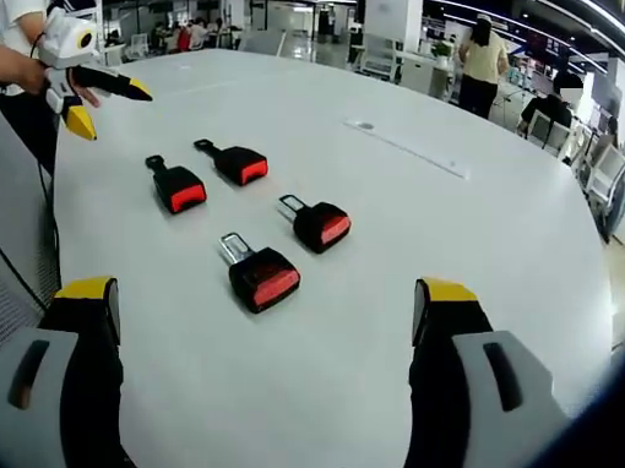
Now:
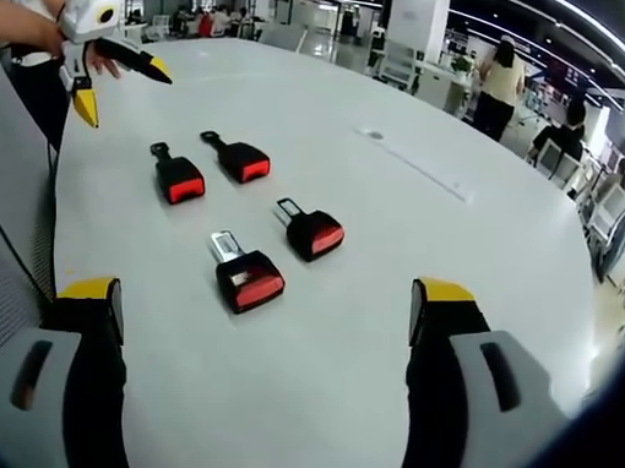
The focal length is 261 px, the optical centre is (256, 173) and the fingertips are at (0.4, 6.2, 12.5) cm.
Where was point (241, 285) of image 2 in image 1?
[256, 284]
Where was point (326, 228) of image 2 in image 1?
[332, 218]
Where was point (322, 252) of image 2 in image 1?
[332, 243]
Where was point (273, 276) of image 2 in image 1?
[288, 270]
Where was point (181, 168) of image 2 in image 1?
[180, 177]
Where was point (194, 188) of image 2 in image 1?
[195, 195]
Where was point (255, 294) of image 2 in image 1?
[272, 291]
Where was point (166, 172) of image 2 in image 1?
[164, 182]
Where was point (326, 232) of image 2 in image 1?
[333, 222]
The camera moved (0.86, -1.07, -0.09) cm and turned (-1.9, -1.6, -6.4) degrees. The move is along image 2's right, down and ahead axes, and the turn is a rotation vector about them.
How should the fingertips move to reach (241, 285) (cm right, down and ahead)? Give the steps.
Same point in image 1: (256, 284)
Lens distortion: too large to triangulate
Depth ~ 20.5 cm
Right of the camera ~ -1.3 cm
Down from the camera ~ 9.5 cm
From the fingertips = (right, down, depth) - fingertips = (-1.3, 9.5, 20.5) - (0.4, 6.2, 12.5) = (-1.7, 3.3, 8.0) cm
Between the fingers? no
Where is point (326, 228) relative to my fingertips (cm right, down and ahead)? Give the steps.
Same point in image 1: (332, 218)
Lens distortion: small
Corrected for the turn = (332, 218) rotated by (1.9, 1.6, 6.4) degrees = (334, 218)
Shift in y = 218 - 228 = -10 px
Pixels from centre = 218 - 173 = 45 px
Depth = (focal length * move down - pixels from centre * move ahead) / shift = (261 * (-1.07) - 45 * (-0.09)) / (-10) = (-279.27 - (-4.05)) / (-10) = -275.22 / (-10) = 27.5 cm
Right of the camera ~ 7.7 cm
Down from the camera ~ 6.0 cm
From the fingertips = (right, down, depth) - fingertips = (7.7, 6.0, 27.5) - (0.4, 6.2, 12.5) = (7.3, -0.2, 15.0) cm
Between the fingers? no
